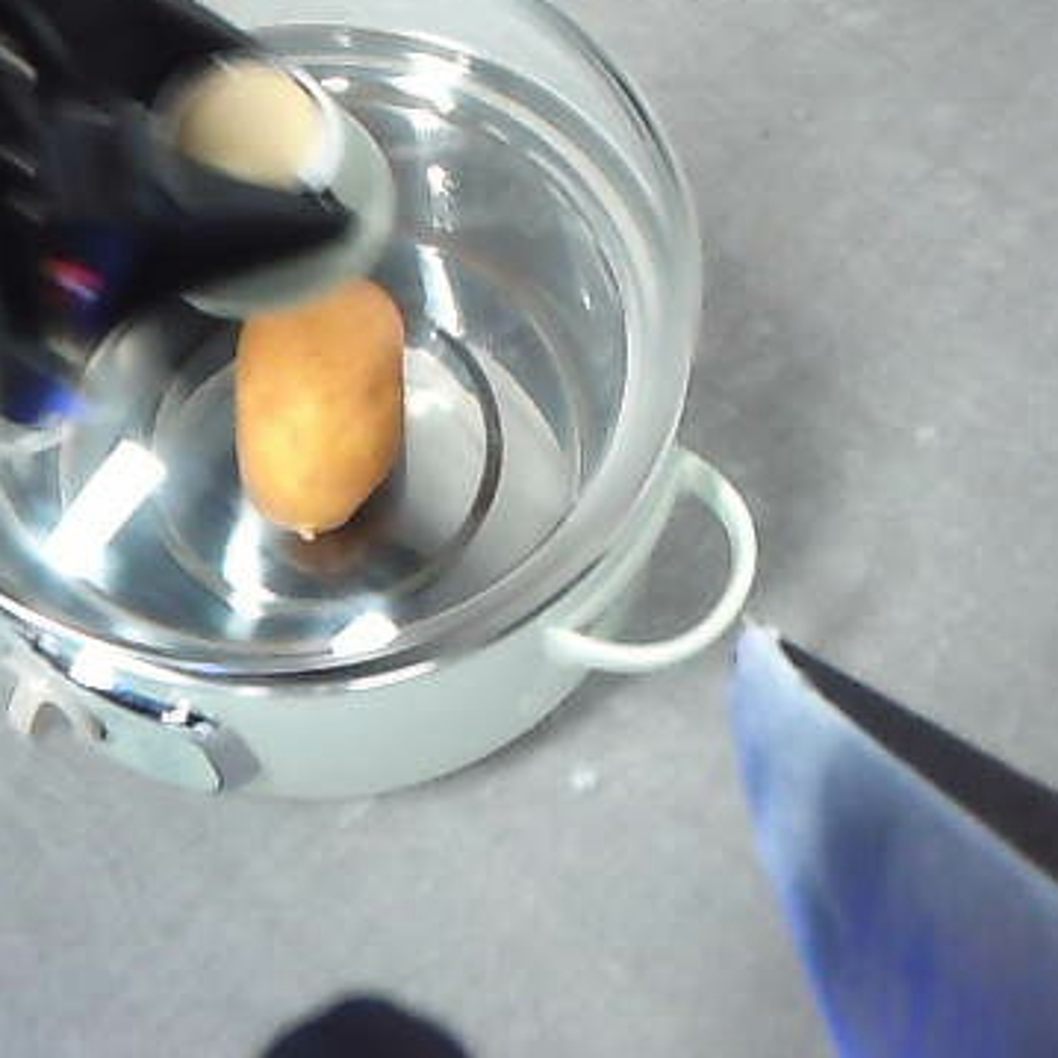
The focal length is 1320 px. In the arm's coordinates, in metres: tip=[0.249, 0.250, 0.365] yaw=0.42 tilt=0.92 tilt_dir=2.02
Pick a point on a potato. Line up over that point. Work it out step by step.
Potato: pixel (316, 366)
Spot straight below the gripper: (360, 1041)
Offset right in the image ≈ -0.015 m
Offset up in the image ≈ 0.185 m
Image right, in the arm's axes = (cos(yaw), sin(yaw)) = (cos(0.42), sin(0.42)) = (0.913, 0.408)
Image up, in the arm's axes = (-sin(yaw), cos(yaw)) = (-0.408, 0.913)
Move = offset right × image right + offset up × image up = -0.015 × (0.913, 0.408) + 0.185 × (-0.408, 0.913) = (-0.089, 0.163) m
New position = tip + move = (0.249, 0.250) + (-0.089, 0.163) = (0.160, 0.413) m
Length of the move = √((-0.089)² + 0.163²) = 0.186 m
Lined up to begin with (within 0.02 m)? 0.186 ≥ 0.02, so no
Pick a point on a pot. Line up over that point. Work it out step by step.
Pot: pixel (225, 652)
Spot straight below the gripper: (360, 1041)
Offset right in the image ≈ -0.037 m
Offset up in the image ≈ 0.083 m
Image right, in the arm's axes = (cos(yaw), sin(yaw)) = (cos(0.42), sin(0.42)) = (0.913, 0.408)
Image up, in the arm's axes = (-sin(yaw), cos(yaw)) = (-0.408, 0.913)
Move = offset right × image right + offset up × image up = -0.037 × (0.913, 0.408) + 0.083 × (-0.408, 0.913) = (-0.068, 0.061) m
New position = tip + move = (0.249, 0.250) + (-0.068, 0.061) = (0.181, 0.311) m
Length of the move = √((-0.068)² + 0.061²) = 0.091 m
Lined up to begin with (within 0.02 m)? 0.091 ≥ 0.02, so no
